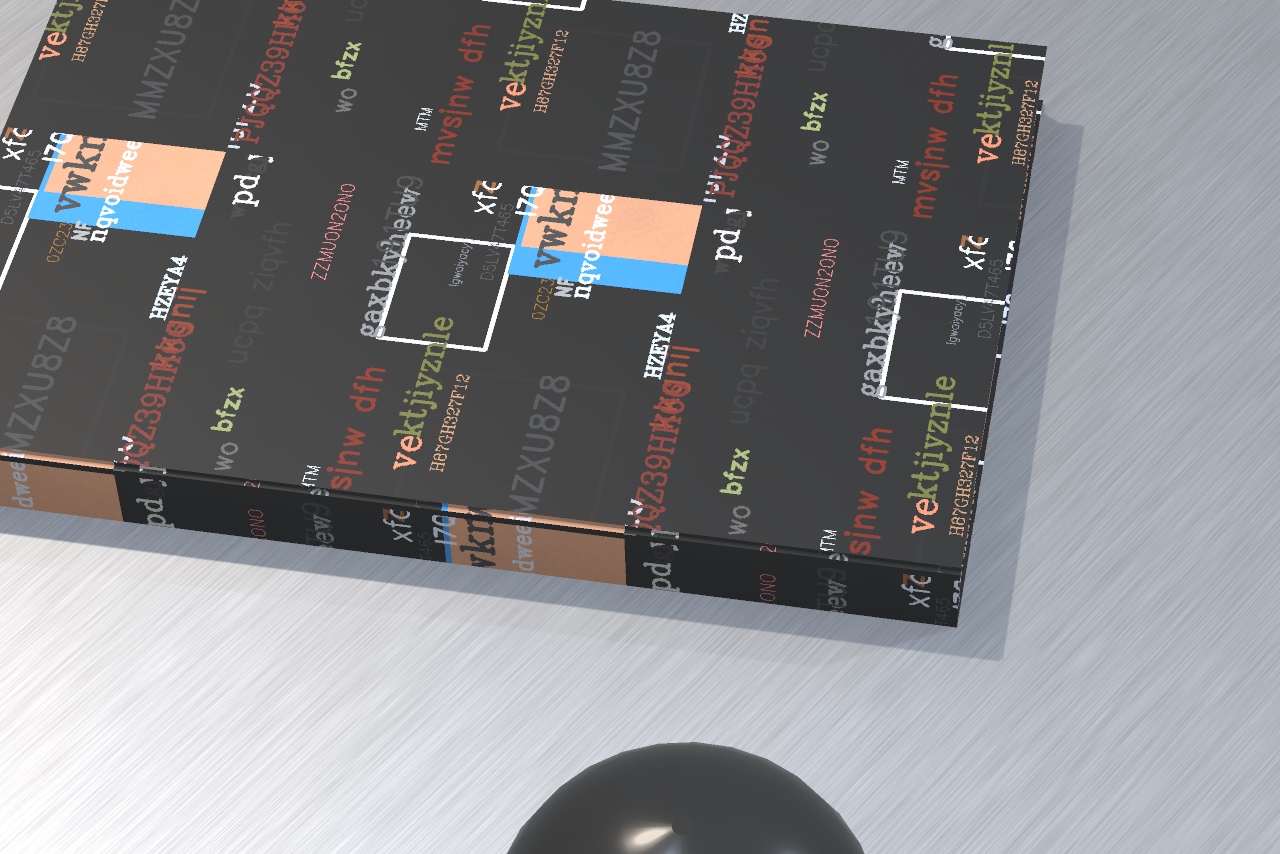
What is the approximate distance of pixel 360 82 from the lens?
2.625 feet

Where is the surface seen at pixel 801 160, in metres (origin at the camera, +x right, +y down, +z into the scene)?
(0.033, -0.054, 0.781)

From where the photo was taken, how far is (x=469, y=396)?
29.16 inches

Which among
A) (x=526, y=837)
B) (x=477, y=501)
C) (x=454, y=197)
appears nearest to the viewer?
(x=526, y=837)

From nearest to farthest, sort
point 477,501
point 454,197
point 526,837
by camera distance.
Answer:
1. point 526,837
2. point 477,501
3. point 454,197

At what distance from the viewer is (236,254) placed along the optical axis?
2.518 ft

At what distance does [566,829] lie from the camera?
0.619 m

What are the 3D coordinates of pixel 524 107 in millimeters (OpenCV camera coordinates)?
(-24, -66, 794)

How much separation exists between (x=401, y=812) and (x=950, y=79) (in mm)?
205

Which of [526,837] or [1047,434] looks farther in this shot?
[1047,434]

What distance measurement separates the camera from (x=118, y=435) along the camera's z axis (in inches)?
28.99

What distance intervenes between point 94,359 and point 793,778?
19.1 cm

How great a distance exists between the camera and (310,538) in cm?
73.7

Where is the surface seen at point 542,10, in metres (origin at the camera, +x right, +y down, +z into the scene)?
(-0.021, -0.089, 0.813)

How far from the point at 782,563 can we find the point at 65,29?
209 mm

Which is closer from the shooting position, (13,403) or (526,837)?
(526,837)

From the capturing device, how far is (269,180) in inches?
30.76

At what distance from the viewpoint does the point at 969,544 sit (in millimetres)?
733

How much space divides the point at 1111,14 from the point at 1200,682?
18.3 centimetres

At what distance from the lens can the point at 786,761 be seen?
0.701 metres

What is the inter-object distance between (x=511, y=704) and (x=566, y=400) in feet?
0.210

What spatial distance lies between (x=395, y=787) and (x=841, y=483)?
0.336 ft

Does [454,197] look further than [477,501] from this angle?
Yes
